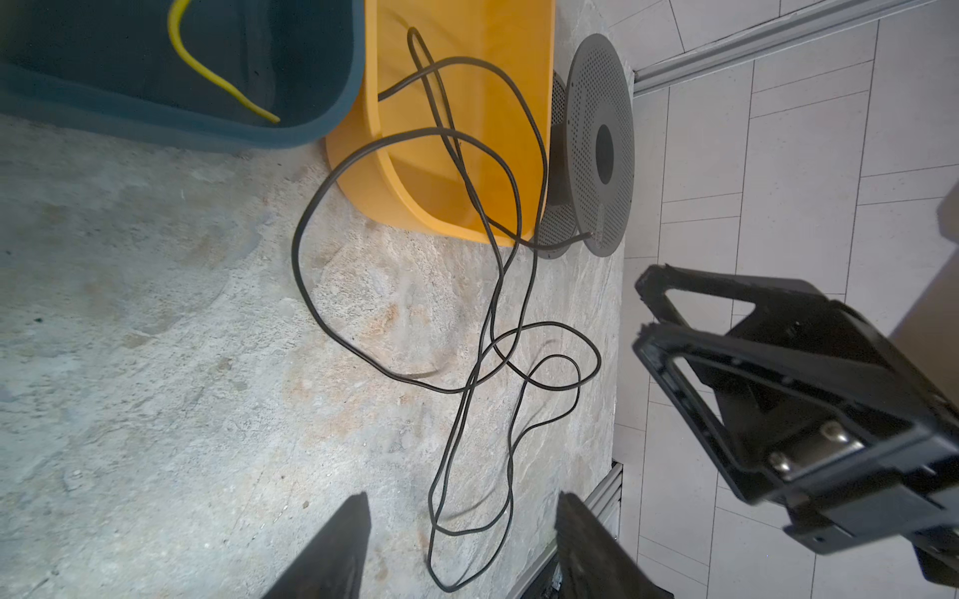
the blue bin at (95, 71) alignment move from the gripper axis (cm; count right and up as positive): -14.0, 11.0
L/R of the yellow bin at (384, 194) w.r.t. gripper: left
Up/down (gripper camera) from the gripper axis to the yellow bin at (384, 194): up
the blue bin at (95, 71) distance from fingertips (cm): 20.3
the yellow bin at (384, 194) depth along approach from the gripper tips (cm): 11.8
